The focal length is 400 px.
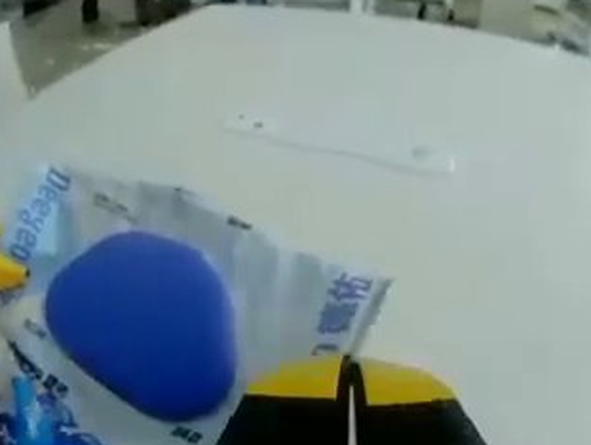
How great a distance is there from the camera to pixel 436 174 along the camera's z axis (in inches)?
15.90

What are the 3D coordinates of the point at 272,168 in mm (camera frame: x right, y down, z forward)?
(-25, -57, 429)

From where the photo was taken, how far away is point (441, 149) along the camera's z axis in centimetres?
43.8

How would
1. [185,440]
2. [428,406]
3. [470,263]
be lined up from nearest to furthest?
1. [428,406]
2. [185,440]
3. [470,263]

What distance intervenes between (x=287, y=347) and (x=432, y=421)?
79 millimetres

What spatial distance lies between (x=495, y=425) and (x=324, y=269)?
166mm

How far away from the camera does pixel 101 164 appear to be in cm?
45.4

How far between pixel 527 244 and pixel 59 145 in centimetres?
58.9

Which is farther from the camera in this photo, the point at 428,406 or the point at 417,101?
the point at 417,101

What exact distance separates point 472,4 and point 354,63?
8.306ft

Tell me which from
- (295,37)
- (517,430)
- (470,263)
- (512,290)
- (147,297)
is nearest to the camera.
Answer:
(147,297)

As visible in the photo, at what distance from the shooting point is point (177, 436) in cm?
14.2

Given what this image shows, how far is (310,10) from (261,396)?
3.374 ft

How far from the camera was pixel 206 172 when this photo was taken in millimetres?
431

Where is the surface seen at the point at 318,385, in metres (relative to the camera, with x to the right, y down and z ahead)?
(0.005, 0.041, 0.096)

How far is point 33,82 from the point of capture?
281.9cm

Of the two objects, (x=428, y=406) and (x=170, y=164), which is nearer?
(x=428, y=406)

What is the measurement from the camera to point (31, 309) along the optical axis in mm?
180

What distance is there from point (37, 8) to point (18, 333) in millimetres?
5793

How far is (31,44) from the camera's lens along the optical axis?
11.812ft

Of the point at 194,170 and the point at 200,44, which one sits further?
the point at 200,44

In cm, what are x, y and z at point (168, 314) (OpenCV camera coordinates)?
(-5.5, 4.0, 16.4)

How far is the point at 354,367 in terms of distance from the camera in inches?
4.23
